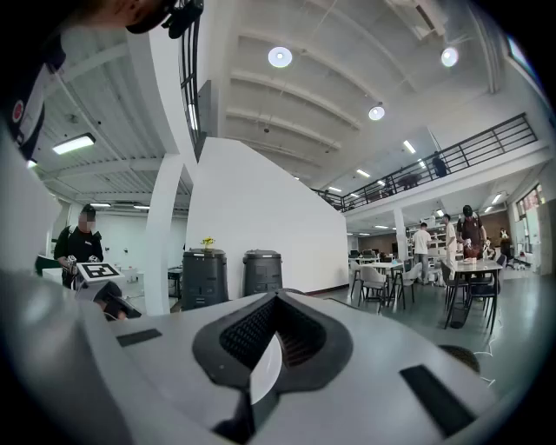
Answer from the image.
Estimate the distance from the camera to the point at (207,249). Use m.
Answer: 1.64 meters
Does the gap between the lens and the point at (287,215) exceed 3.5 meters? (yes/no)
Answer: no
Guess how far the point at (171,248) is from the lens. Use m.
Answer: 3.79 meters
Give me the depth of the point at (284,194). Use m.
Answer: 2.82 meters
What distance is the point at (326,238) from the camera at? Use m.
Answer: 3.07 meters
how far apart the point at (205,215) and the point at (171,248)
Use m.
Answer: 3.07 meters
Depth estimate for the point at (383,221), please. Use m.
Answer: 4.75 meters
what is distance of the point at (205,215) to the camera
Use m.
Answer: 2.14 meters
